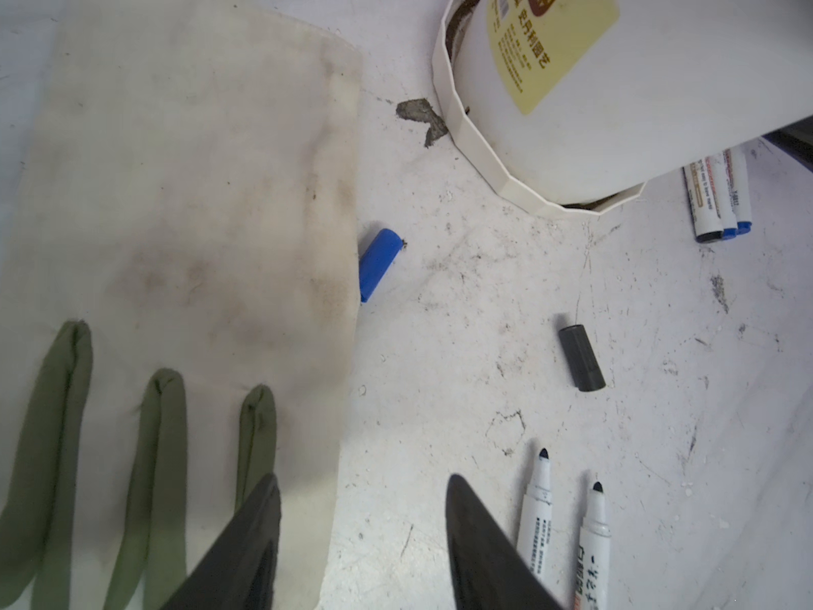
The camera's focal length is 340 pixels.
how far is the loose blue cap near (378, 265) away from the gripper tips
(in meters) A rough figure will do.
0.10 meters
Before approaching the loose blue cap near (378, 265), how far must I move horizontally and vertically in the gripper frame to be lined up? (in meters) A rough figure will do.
0.01 meters right; 0.03 meters up
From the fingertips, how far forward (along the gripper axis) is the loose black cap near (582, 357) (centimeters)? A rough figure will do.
10 centimeters
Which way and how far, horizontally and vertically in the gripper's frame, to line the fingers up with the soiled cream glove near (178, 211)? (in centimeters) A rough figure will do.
8 centimeters left; 6 centimeters up
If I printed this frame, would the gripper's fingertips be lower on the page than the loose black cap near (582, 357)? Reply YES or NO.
YES
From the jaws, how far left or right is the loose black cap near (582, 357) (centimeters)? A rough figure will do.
12 centimeters right
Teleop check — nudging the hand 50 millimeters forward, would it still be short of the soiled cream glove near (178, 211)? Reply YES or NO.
YES
